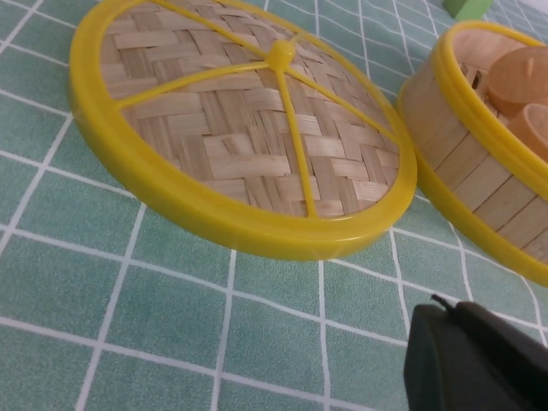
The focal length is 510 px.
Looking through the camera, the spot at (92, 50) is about 26.8 centimetres away.
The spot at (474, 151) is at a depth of 31.9 centimetres.
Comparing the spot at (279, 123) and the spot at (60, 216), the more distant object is the spot at (279, 123).
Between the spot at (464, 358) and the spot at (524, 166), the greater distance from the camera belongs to the spot at (524, 166).
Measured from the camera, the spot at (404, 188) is 31.2 centimetres away.
